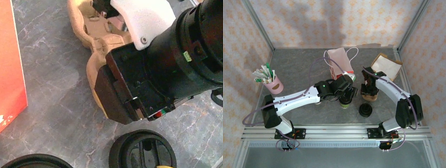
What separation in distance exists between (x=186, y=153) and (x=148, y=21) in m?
0.26

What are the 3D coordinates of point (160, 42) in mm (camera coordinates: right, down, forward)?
(36, -31, 163)

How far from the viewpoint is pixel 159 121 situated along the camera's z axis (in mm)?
364

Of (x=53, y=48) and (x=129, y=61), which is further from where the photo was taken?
(x=53, y=48)

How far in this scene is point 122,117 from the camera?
19.8cm

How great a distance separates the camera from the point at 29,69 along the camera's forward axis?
12.47 inches

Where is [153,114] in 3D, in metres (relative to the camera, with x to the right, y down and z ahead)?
(0.033, 0.024, 0.168)

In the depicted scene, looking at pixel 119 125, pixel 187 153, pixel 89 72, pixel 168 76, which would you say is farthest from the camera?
pixel 187 153

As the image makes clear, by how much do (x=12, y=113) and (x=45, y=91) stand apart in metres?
0.07

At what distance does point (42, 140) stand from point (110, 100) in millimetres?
140

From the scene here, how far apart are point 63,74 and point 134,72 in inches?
7.25

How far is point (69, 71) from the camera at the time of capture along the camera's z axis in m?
0.34

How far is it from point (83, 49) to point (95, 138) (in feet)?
0.49

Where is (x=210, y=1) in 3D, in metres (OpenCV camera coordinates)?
(0.057, -0.047, 0.130)

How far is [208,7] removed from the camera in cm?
12.9

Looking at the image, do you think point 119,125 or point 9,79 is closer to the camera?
point 9,79

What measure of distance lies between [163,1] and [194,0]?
0.35m

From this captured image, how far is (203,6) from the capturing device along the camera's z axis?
0.13 meters

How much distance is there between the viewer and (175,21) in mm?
154

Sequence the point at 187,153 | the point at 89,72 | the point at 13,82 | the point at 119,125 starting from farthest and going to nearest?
the point at 187,153, the point at 119,125, the point at 89,72, the point at 13,82

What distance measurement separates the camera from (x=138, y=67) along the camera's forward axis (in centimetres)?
17.7

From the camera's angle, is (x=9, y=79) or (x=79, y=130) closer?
(x=9, y=79)

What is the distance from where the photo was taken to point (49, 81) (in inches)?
12.63
